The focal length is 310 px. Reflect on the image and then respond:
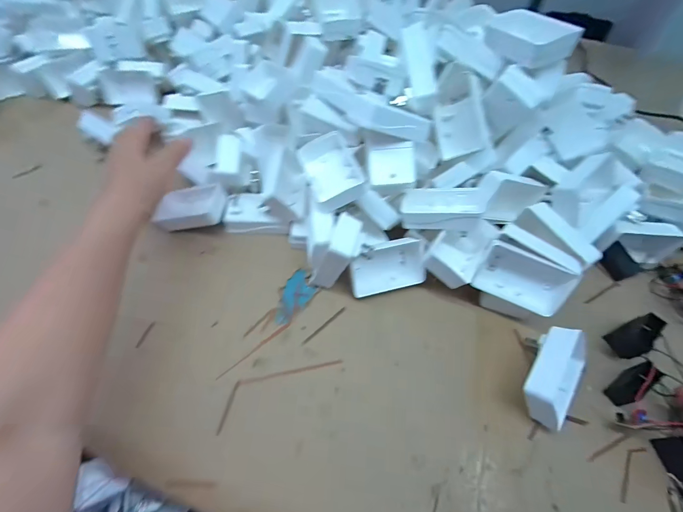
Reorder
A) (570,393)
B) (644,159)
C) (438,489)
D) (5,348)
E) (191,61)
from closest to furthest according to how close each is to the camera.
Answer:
(5,348)
(438,489)
(570,393)
(644,159)
(191,61)

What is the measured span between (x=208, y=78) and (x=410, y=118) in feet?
1.27

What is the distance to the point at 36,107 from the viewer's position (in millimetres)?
594

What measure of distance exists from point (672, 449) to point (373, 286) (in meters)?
0.32

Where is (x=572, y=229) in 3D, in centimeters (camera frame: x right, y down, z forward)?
(26.2, -3.0, 35.4)

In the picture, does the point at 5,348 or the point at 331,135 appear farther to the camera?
the point at 331,135

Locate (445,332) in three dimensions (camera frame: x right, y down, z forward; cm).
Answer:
(11.9, 8.8, 35.8)

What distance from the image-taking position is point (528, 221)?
0.36m

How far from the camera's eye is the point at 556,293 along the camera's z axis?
335 millimetres

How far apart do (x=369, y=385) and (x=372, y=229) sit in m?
0.18

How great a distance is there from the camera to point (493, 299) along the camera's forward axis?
1.257 feet

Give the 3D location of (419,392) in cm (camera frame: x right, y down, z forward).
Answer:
(8.0, 14.0, 32.1)

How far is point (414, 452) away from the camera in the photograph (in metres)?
0.29

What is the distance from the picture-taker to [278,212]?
411 millimetres

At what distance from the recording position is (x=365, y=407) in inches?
12.33

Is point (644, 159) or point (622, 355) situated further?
point (644, 159)

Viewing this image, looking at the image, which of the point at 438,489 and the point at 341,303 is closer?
the point at 438,489

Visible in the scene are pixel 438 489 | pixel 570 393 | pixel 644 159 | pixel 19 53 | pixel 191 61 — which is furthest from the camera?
pixel 19 53

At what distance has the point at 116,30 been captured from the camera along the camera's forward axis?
24.26 inches

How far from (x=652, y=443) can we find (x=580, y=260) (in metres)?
0.19

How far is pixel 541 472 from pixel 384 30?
0.54 metres

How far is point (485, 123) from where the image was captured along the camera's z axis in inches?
15.06

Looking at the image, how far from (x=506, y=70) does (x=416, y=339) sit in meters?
0.32
